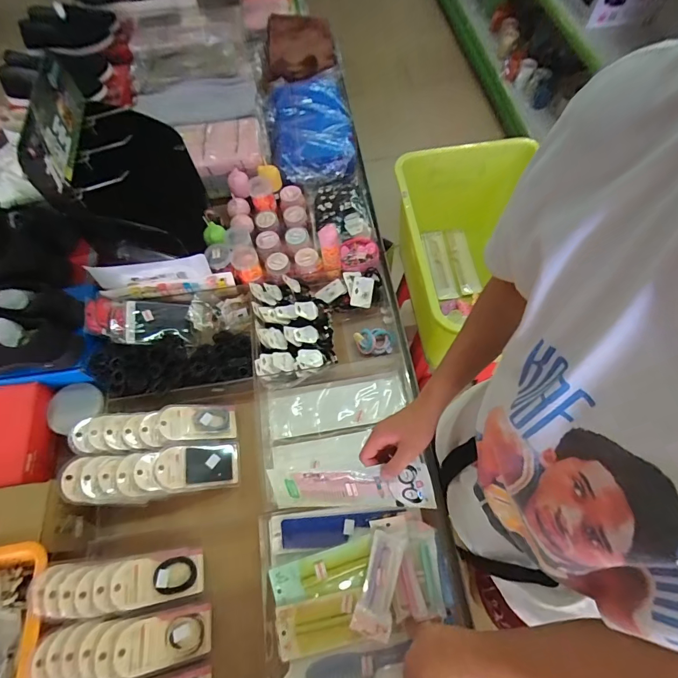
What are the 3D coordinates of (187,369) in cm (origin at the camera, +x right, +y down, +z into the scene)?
(-29.8, 6.0, 75.6)

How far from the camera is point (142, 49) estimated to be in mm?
1271

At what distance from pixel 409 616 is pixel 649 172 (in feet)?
2.227

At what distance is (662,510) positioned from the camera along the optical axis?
222mm

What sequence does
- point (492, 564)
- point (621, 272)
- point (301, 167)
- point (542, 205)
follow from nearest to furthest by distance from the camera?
point (621, 272)
point (542, 205)
point (492, 564)
point (301, 167)

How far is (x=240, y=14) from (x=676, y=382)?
1.512 meters

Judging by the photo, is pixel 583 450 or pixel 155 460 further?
pixel 155 460

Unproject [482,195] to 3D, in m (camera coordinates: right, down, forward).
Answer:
(0.466, -0.466, 1.247)

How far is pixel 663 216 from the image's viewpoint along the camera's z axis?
0.201m

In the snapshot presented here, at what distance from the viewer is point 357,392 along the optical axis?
79.5cm

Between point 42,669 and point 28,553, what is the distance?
0.157 m

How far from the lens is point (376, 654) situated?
1.959ft

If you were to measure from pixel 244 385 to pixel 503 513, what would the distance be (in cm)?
54.4

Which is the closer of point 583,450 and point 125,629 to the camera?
point 583,450

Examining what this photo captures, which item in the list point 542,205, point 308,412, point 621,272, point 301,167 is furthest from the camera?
point 301,167

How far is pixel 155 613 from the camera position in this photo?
1.941 ft

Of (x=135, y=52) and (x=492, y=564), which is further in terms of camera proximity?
(x=135, y=52)

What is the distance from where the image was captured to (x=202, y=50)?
1183 mm

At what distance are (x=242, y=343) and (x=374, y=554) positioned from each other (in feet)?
1.501

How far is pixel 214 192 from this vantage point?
3.454 feet

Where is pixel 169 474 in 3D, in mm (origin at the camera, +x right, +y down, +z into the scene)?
(-294, 235, 667)

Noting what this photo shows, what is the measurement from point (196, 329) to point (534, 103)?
2.491 m

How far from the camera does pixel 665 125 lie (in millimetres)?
202
